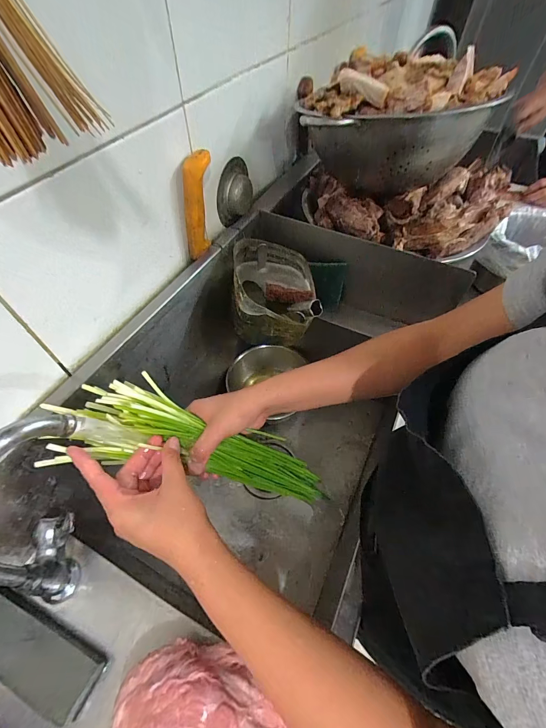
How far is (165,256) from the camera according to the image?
463 millimetres

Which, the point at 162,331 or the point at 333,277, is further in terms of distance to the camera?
the point at 333,277

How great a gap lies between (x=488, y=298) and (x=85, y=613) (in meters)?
0.552

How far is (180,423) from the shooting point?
35.9 cm

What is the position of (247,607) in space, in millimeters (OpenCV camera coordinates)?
(-21, 193, 257)

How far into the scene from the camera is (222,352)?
696 millimetres

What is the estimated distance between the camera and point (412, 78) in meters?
0.466

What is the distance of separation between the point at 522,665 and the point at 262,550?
48.9 centimetres

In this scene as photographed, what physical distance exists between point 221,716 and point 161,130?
58.6cm

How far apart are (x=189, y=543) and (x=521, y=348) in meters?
0.301

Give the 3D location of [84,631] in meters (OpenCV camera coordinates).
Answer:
(-0.210, 0.299, 0.363)

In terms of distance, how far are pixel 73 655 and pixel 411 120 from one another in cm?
74.3

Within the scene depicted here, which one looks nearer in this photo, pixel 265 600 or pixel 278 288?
pixel 265 600

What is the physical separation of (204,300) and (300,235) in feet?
0.692

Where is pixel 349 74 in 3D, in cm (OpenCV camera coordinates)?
(11.1, -42.2, 46.6)

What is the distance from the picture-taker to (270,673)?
23.6cm

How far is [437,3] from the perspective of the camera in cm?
137.6

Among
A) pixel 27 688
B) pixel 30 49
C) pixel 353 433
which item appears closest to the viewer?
pixel 30 49

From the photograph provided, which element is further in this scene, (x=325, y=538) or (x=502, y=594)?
(x=325, y=538)

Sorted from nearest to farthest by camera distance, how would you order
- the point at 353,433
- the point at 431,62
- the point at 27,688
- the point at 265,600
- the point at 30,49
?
1. the point at 30,49
2. the point at 265,600
3. the point at 27,688
4. the point at 431,62
5. the point at 353,433

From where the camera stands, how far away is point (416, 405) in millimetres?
316

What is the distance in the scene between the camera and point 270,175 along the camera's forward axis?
2.213 ft

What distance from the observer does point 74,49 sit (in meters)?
0.341
